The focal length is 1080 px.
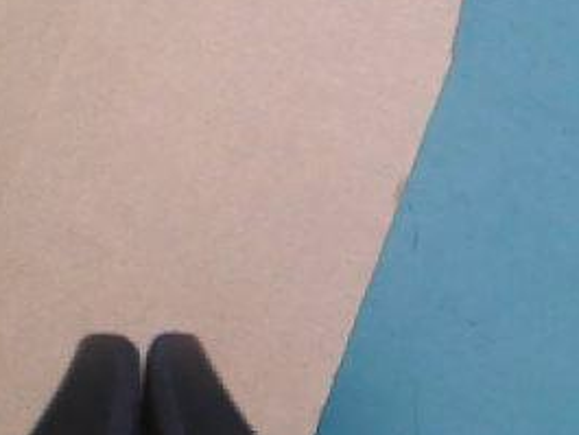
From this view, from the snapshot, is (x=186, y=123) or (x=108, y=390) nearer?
(x=108, y=390)

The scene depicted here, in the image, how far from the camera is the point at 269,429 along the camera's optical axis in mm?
286

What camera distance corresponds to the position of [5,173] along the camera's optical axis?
0.290m

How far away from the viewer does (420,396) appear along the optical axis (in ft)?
0.954

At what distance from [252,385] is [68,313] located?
52 mm

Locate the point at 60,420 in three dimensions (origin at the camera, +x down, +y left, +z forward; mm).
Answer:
(18, 20, 97)

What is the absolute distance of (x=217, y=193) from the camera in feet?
0.957

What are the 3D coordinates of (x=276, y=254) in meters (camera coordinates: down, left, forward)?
(0.010, 0.004, 0.291)

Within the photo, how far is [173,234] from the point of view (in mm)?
290

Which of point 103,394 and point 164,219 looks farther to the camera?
point 164,219

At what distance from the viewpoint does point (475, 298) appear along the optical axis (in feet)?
0.963

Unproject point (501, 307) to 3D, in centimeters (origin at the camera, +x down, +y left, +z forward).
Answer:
(2.3, -5.4, 29.4)

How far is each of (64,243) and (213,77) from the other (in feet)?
0.200

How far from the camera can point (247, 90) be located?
29.4cm

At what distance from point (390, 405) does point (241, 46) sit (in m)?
0.102

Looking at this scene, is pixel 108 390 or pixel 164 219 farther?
pixel 164 219

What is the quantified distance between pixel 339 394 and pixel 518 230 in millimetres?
63

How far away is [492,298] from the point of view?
0.964 ft

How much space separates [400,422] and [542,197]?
0.227 feet

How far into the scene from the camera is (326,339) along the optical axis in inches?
11.34

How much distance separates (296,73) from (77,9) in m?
0.064
